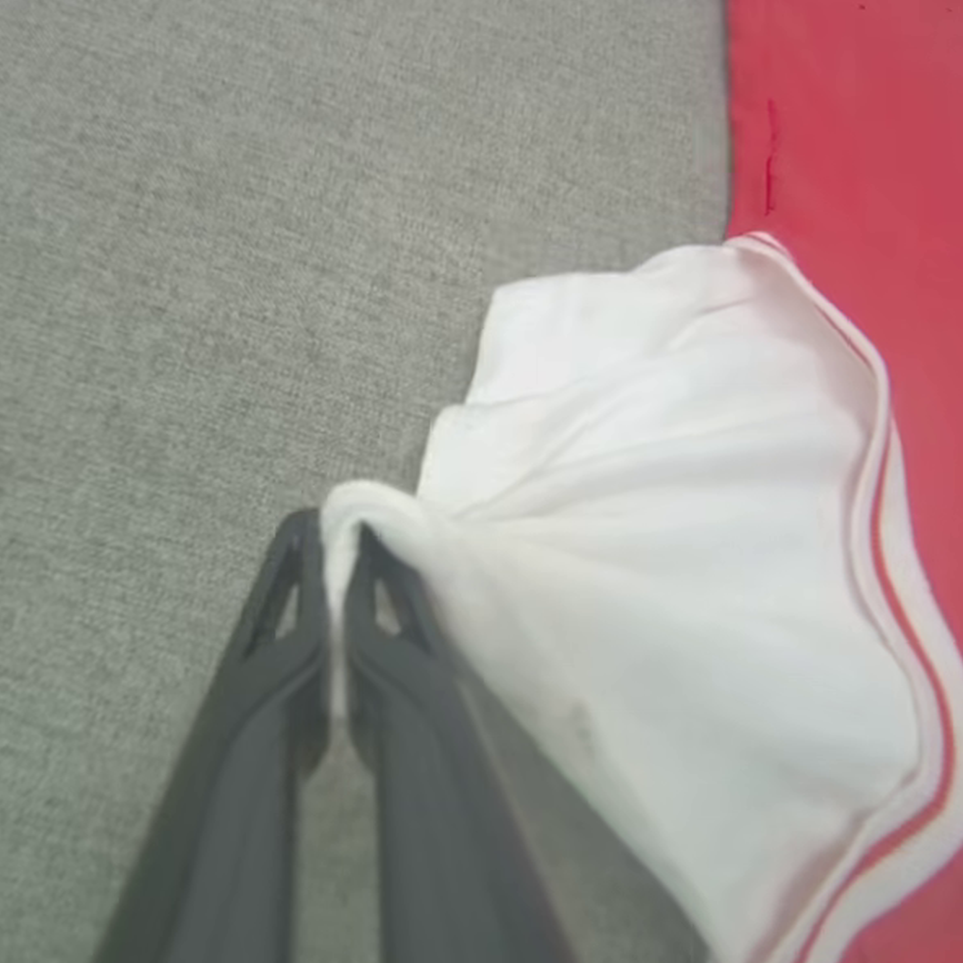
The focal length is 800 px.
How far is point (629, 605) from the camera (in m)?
0.142
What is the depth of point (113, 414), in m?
0.148
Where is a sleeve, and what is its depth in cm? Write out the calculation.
Position in the image: (673, 564)
Edges: (477, 354), (930, 793)
Apparent span = √((930 - 477)² + (793 - 354)²) = 631 px
Physical span ≈ 11.8 cm
Depth = focal length · physical span / apparent span = 800 · 11.8 / 631 = 15.0 cm
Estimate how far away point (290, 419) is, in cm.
15.6
